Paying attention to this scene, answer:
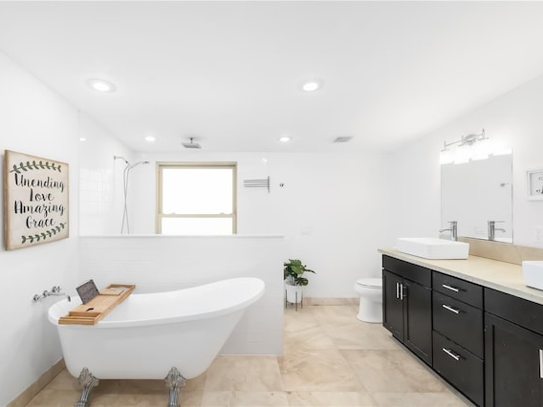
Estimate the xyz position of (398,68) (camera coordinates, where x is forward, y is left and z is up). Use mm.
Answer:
(1766, -816, 870)

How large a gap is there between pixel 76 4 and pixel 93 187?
1.96 metres

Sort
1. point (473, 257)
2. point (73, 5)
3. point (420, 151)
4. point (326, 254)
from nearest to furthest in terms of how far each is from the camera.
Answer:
point (73, 5) < point (473, 257) < point (420, 151) < point (326, 254)

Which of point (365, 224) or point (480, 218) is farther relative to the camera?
point (365, 224)

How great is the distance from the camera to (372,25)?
4.53ft

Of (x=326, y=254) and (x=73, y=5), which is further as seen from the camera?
(x=326, y=254)

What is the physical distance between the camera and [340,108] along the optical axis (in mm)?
2442

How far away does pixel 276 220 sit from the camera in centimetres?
409

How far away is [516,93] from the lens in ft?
6.91

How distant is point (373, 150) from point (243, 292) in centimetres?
280

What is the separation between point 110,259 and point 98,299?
507 mm

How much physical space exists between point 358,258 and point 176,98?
3186 mm

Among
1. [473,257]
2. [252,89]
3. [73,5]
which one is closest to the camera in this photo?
[73,5]

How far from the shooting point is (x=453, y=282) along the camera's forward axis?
1.95m

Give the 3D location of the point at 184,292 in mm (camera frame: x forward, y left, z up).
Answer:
(2488, 771, -790)

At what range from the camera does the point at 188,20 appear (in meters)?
1.37

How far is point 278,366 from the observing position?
7.78ft

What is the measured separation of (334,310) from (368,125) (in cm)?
244

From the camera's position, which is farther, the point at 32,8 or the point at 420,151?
the point at 420,151

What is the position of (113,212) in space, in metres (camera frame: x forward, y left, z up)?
(3.38, 1.88, -0.11)

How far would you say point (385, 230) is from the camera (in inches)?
161

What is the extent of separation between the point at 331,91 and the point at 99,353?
2421 mm

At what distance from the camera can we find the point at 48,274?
2157 millimetres
